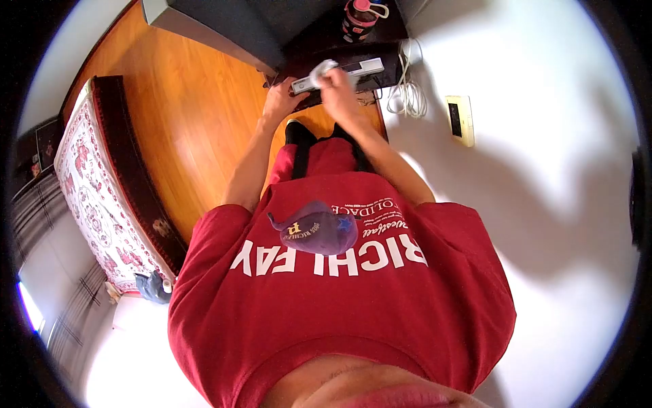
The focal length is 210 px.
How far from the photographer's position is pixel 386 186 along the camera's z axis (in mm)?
391

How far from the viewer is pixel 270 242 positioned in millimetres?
268

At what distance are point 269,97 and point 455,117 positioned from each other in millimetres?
484

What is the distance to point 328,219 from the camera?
298 millimetres

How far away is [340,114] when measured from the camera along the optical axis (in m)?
0.438

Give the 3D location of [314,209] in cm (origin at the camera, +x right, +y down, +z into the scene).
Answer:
(-1.8, 1.4, 31.3)

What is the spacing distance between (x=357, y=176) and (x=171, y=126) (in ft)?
4.938

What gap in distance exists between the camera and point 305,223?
0.916ft

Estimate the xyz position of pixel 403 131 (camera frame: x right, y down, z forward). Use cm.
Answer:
(35.7, -31.6, 88.7)

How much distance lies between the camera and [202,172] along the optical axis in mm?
1307

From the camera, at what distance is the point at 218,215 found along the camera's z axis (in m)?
0.317

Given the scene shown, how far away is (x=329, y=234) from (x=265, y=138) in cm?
28.1

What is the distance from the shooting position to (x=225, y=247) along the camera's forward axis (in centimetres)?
24.4

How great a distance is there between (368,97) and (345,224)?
1106 mm

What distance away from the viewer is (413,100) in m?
0.680

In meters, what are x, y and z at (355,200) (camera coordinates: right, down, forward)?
(0.048, 0.000, 0.346)
